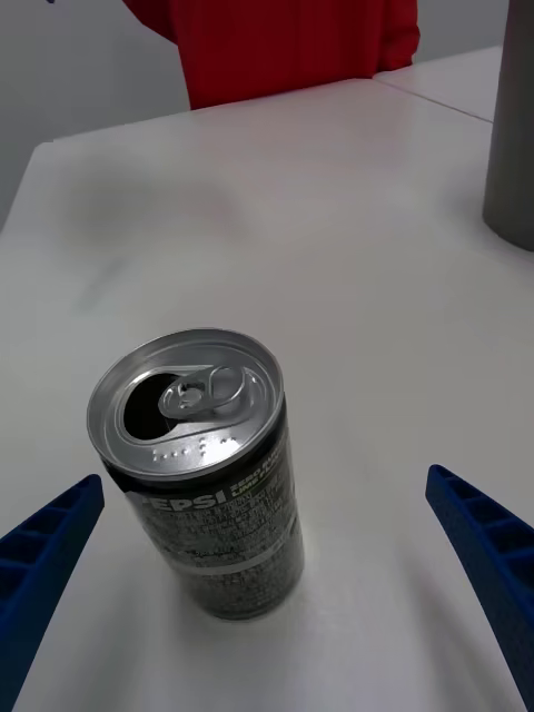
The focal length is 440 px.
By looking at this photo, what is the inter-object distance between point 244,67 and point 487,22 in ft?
2.955

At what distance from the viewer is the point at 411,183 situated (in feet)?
1.451

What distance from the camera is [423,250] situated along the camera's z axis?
1.137 ft

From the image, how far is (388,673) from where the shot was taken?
0.147 metres

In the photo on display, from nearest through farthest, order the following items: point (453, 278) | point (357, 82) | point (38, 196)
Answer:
point (453, 278) → point (38, 196) → point (357, 82)

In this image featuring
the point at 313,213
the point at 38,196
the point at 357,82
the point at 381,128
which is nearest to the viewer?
the point at 313,213

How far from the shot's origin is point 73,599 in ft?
0.573

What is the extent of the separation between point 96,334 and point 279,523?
22.2 cm

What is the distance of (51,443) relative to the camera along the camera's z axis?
23.6cm

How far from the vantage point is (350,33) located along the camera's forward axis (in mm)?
716

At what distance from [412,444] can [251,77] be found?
0.745 m

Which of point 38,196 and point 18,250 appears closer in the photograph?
point 18,250

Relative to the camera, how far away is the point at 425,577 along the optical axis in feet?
0.553

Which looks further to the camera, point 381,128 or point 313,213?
point 381,128

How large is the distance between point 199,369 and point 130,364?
21 mm

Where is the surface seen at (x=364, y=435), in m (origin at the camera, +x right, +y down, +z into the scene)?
(0.051, 0.038, 0.221)

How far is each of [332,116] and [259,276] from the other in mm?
425

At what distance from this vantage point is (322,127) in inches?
23.78

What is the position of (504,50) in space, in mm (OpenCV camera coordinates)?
(164, -210, 294)

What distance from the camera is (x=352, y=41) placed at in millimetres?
725

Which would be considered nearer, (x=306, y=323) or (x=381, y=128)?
(x=306, y=323)

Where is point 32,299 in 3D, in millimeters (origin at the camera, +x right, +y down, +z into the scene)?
(-183, -48, 347)

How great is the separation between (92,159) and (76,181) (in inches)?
3.31
